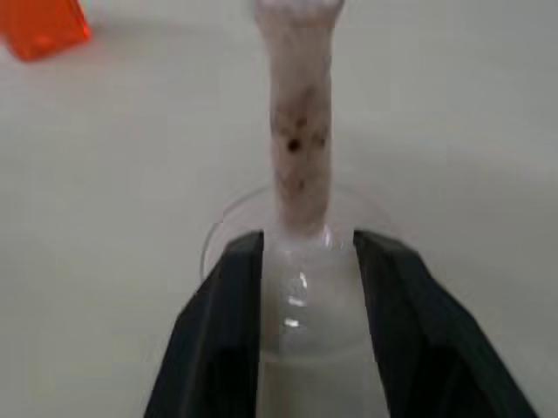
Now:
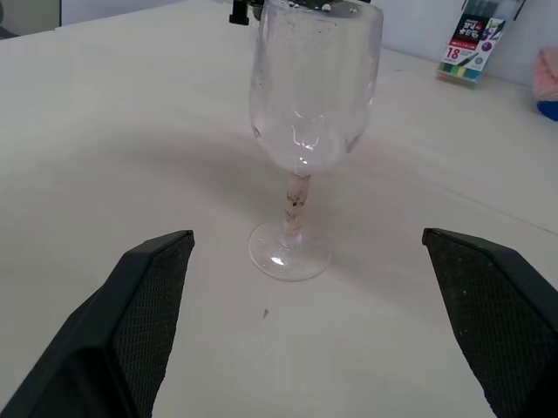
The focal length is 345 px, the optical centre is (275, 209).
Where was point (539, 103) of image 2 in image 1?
out of view
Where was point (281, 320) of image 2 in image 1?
out of view
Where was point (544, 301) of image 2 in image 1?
on the gripper
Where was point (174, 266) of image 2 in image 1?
on the gripper
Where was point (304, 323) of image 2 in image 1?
out of view
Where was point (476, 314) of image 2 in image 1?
on the gripper
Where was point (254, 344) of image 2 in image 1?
out of view
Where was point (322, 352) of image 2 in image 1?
out of view
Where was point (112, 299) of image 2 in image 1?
on the gripper
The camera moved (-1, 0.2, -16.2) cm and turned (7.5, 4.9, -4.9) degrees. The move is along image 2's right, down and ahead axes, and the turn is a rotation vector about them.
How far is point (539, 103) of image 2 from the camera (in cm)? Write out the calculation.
In image 1: out of view, so can't triangulate
Depth ≈ 51.6 cm
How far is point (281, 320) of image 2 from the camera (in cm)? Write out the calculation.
In image 1: out of view, so can't triangulate
Depth ≈ 22.4 cm
